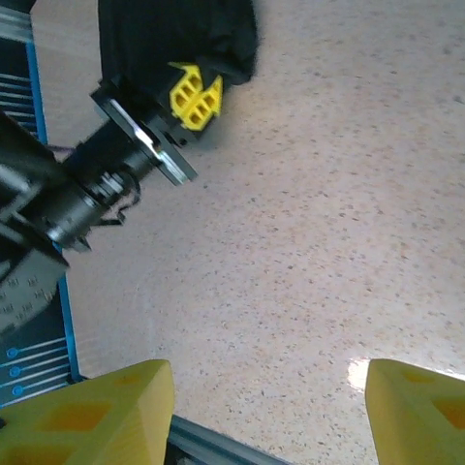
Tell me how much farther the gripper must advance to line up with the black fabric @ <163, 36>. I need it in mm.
324 mm more.

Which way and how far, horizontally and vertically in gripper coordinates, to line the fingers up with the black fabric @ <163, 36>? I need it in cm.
It's 9.5 cm to the left and 8.4 cm up in the gripper's frame.

